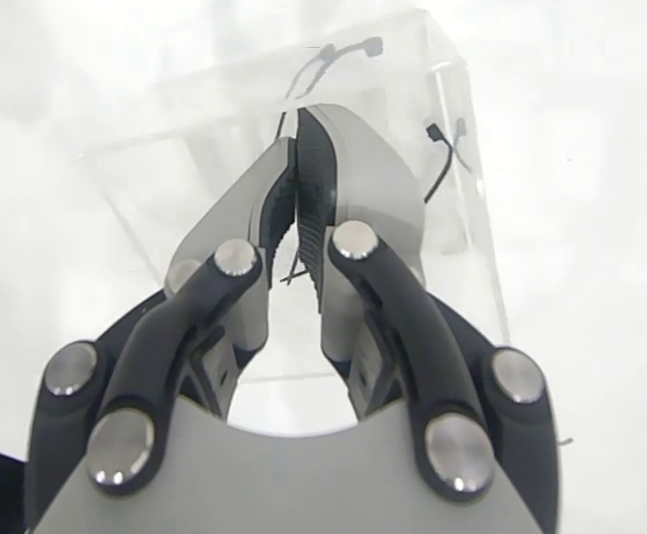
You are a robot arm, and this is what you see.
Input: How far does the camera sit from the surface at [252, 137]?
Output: 14.1 cm
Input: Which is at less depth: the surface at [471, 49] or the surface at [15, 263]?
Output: The surface at [471, 49]
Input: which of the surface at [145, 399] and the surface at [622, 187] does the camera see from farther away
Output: The surface at [622, 187]
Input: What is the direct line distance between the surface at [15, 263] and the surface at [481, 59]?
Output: 20.3 cm
